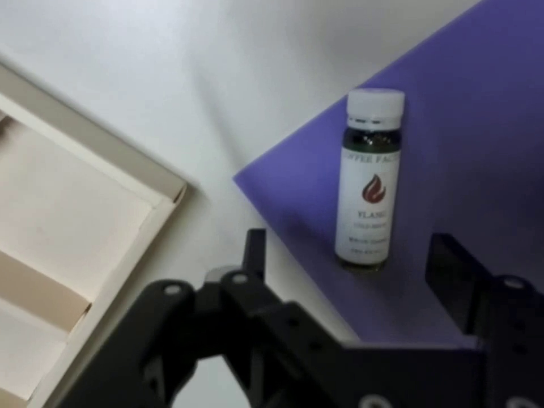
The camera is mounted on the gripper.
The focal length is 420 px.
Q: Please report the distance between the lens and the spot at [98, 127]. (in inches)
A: The spot at [98, 127] sits about 7.3 inches away.
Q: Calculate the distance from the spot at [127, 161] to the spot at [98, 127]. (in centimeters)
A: Roughly 2.4 centimeters in a straight line.
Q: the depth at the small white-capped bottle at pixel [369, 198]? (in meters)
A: It's 0.180 meters away.
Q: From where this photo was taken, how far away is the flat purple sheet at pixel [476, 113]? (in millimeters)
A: The camera is 177 millimeters from the flat purple sheet at pixel [476, 113].
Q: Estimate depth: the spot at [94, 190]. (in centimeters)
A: I'd estimate 19.6 centimeters.
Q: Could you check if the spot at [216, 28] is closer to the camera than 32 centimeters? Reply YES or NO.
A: YES
